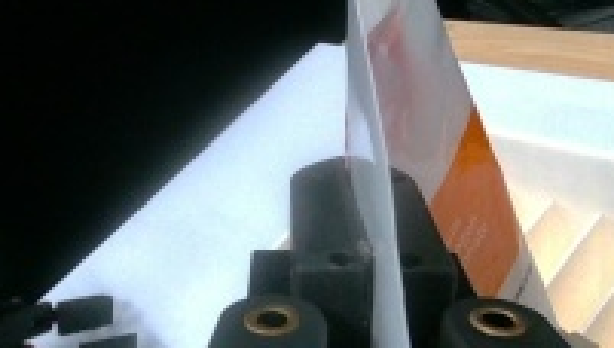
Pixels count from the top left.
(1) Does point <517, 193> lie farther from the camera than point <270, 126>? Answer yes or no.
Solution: no
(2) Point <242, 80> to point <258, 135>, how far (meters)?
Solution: around 0.670 meters
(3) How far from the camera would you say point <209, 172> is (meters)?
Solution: around 0.588 meters
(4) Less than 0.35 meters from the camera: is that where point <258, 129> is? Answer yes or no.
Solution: no
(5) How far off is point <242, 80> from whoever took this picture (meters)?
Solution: around 1.250 meters
